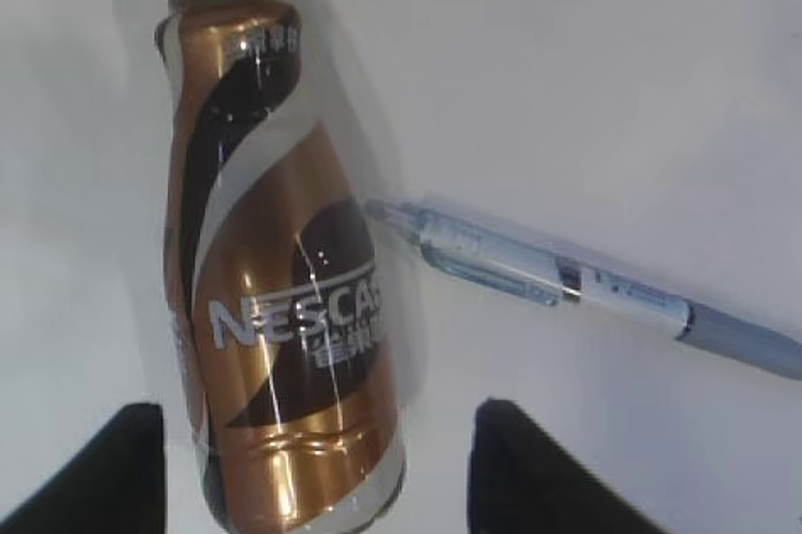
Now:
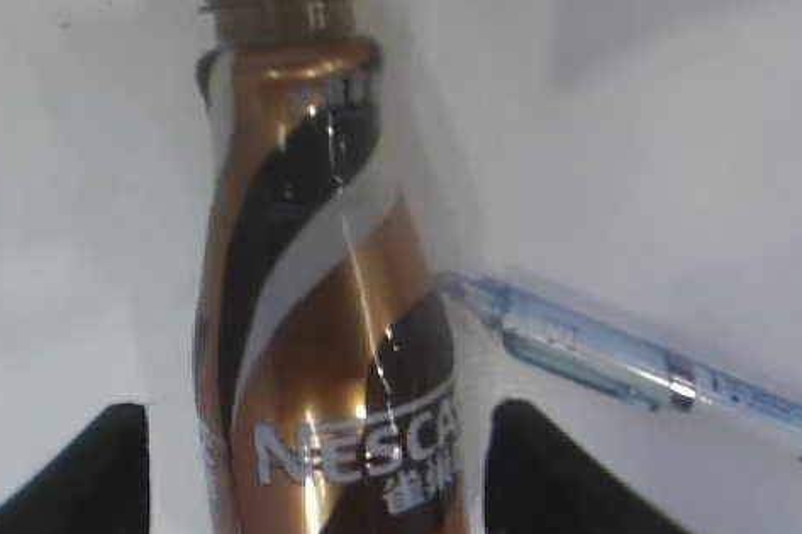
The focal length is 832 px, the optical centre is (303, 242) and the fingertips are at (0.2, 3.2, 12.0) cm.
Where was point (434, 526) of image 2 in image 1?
[358, 380]
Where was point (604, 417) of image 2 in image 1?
[511, 316]
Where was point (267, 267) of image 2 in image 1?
[213, 176]
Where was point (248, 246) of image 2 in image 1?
[198, 162]
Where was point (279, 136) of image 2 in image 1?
[218, 76]
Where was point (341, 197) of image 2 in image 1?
[270, 121]
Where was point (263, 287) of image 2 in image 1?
[210, 192]
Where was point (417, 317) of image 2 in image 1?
[336, 215]
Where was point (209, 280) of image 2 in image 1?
[171, 198]
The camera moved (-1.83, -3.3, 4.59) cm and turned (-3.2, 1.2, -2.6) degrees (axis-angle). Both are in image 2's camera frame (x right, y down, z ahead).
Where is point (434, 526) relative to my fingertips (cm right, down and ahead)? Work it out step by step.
In image 1: (358, 380)
Lens distortion: small
With the camera's turn undone = (358, 380) rotated by (3.2, -1.2, 2.6) degrees = (335, 334)
Disparity in y = 334 − 526 = -192 px
Pixels from centre = 334 − 242 = 92 px
Depth = (focal length × move down − pixels from centre × move ahead) / disparity = (832 × (-3.3) − 92 × 4.59) / (-192) = (-2745.6 − 422.28) / (-192) = -3167.88 / (-192) = 16.5 cm
Right of the camera = (x − centre x) × depth / focal length = (434 − 303) × 16.5 / 832 = 2.6 cm
Down from the camera = (y − centre y) × depth / focal length = (526 − 242) × 16.5 / 832 = 5.6 cm
From the fingertips = (right, down, depth) − fingertips = (2.6, 5.6, 16.5) − (0.2, 3.2, 12.0) = (2.4, 2.4, 4.5) cm
Would closing now pinch that exact spot? no
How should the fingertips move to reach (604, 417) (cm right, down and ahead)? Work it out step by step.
In image 1: (511, 316)
Lens distortion: small
With the camera's turn undone = (511, 316) rotated by (3.2, -1.2, 2.6) degrees = (489, 278)
Disparity in y = 278 − 417 = -139 px
Pixels from centre = 278 − 242 = 36 px
Depth = (focal length × move down − pixels from centre × move ahead) / disparity = (832 × (-3.3) − 36 × 4.59) / (-139) = (-2745.6 − 165.24) / (-139) = -2910.84 / (-139) = 20.9 cm
Right of the camera = (x − centre x) × depth / focal length = (604 − 303) × 20.9 / 832 = 7.6 cm
Down from the camera = (y − centre y) × depth / focal length = (417 − 242) × 20.9 / 832 = 4.4 cm
From the fingertips = (right, down, depth) − fingertips = (7.6, 4.4, 20.9) − (0.2, 3.2, 12.0) = (7.4, 1.2, 8.9) cm
Would closing now pinch that exact spot? no
